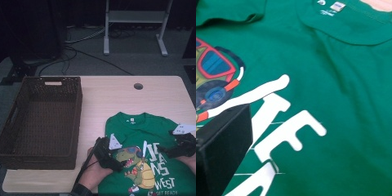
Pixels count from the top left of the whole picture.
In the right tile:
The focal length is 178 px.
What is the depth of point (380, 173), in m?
0.117
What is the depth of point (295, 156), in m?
0.122
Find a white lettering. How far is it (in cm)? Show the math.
Position in the image: (291, 122)
Opposite edges: (280, 124), (296, 150)
Size in the image = √((296 − 280)² + (150 − 124)²) = 31 px
Physical size ≈ 2.2 cm
Depth = focal length × physical size / size in the image = 178 × 2.2 / 31 = 12.6 cm
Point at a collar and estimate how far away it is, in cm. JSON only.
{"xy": [353, 28], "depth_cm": 18.4}
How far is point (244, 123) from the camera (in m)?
0.082
